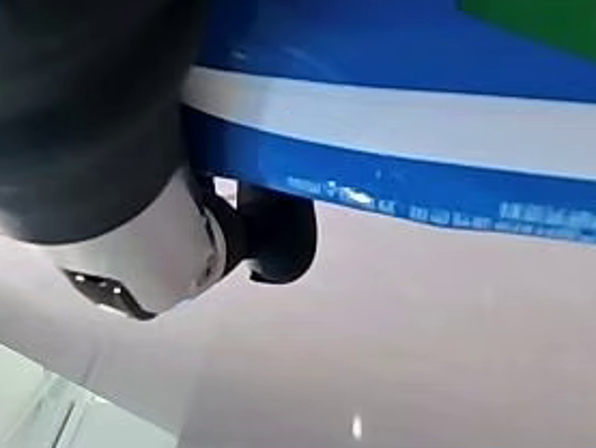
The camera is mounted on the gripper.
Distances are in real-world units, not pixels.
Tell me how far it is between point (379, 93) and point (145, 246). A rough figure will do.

About 5 cm

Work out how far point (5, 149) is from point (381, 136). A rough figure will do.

About 5 cm

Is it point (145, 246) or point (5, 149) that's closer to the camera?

Point (5, 149)

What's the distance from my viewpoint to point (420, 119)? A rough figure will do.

About 9 cm

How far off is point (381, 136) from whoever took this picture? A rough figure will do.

About 10 cm

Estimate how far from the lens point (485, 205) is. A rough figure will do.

About 9 cm

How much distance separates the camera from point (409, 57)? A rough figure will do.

About 9 cm

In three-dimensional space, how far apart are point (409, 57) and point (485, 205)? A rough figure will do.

About 2 cm

